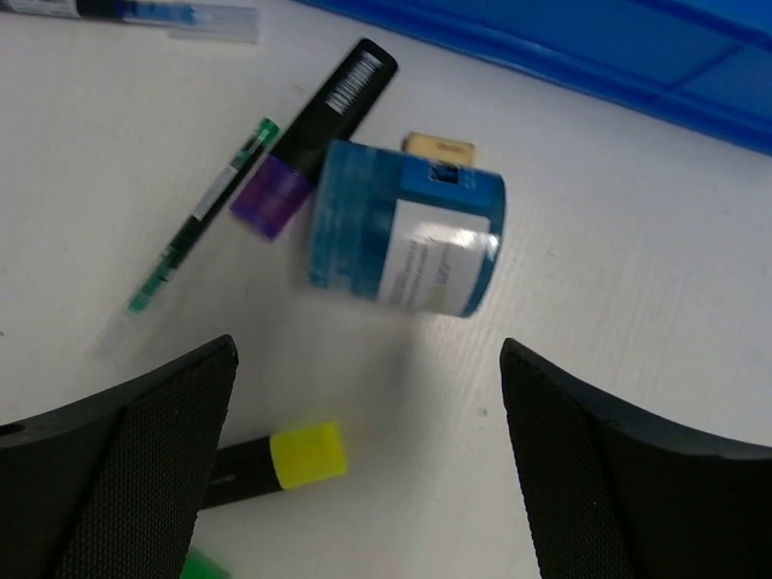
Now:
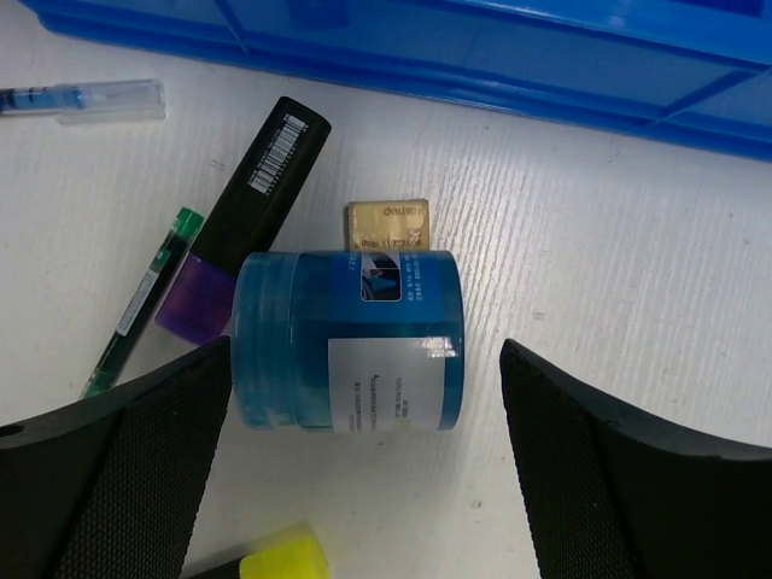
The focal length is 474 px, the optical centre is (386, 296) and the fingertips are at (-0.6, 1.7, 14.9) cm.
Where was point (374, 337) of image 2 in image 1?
[435, 206]
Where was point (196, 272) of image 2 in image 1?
[272, 171]
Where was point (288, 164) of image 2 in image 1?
[362, 92]
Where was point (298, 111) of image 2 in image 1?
[374, 51]
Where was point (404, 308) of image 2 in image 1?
[461, 191]
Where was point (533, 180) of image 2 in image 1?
[556, 139]
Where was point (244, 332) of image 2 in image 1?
[329, 194]
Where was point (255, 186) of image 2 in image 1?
[332, 105]
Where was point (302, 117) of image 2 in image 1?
[377, 55]
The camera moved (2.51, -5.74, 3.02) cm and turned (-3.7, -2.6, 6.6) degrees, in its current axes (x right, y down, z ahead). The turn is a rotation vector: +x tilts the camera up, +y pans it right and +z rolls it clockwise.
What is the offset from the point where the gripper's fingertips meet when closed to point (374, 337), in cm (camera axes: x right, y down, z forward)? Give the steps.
Same point in image 1: (435, 206)
Lens distortion: small
Corrected for the turn = (435, 206) rotated by (3.7, 2.6, -6.6) degrees = (445, 167)
Parallax in y = 167 − 337 = -170 px
Pixels from centre = 167 − 296 = -129 px
Depth = (focal length × move down − pixels from centre × move ahead) ÷ parallax = (474 × (-5.74) − (-129) × 3.02) ÷ (-170) = (-2720.76 − (-389.58)) ÷ (-170) = -2331.18 ÷ (-170) = 13.7 cm
Right of the camera = (x − centre x) × depth ÷ focal length = (374 − 386) × 13.7 ÷ 474 = -0.3 cm
Down from the camera = (y − centre y) × depth ÷ focal length = (337 − 296) × 13.7 ÷ 474 = 1.2 cm
Offset = (right, down, depth) − fingertips = (-0.3, 1.2, 13.7) − (-0.6, 1.7, 14.9) = (0.3, -0.5, -1.2) cm
Between the fingers? maybe
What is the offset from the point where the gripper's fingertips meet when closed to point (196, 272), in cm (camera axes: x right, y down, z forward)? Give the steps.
Same point in image 1: (272, 171)
Lens distortion: small
Corrected for the turn = (272, 171) rotated by (3.7, 2.6, -6.6) degrees = (277, 152)
Parallax in y = 152 − 272 = -120 px
Pixels from centre = 152 − 296 = -144 px
Depth = (focal length × move down − pixels from centre × move ahead) ÷ parallax = (474 × (-5.74) − (-144) × 3.02) ÷ (-120) = (-2720.76 − (-434.88)) ÷ (-120) = -2285.88 ÷ (-120) = 19.0 cm
Right of the camera = (x − centre x) × depth ÷ focal length = (196 − 386) × 19.0 ÷ 474 = -7.6 cm
Down from the camera = (y − centre y) × depth ÷ focal length = (272 − 296) × 19.0 ÷ 474 = -1.0 cm
Offset = (right, down, depth) − fingertips = (-7.6, -1.0, 19.0) − (-0.6, 1.7, 14.9) = (-7.0, -2.7, 4.1) cm
Between the fingers? no
